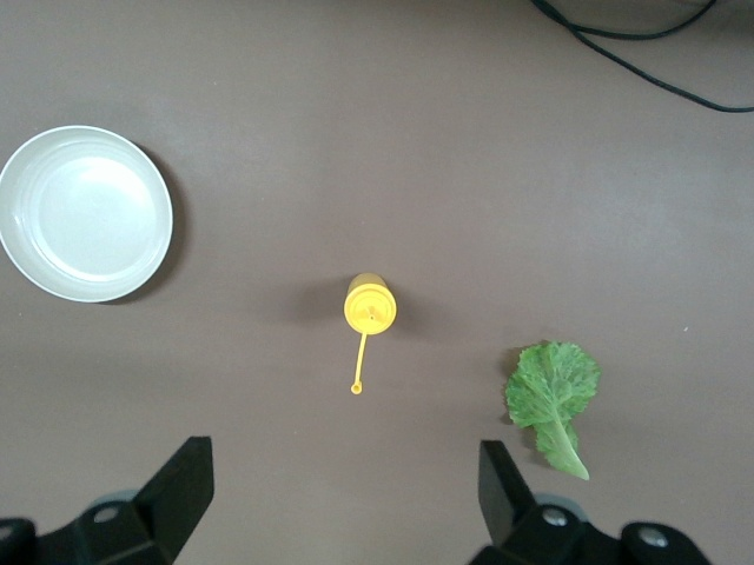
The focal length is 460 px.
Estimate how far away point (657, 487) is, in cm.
60.0
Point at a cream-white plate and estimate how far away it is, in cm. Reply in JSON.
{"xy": [85, 200], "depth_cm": 53.2}
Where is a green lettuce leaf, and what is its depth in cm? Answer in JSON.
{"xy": [550, 387], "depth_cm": 55.8}
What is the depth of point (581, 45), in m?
0.533
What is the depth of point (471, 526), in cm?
59.9
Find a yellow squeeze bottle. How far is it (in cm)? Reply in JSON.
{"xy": [370, 308], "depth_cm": 40.7}
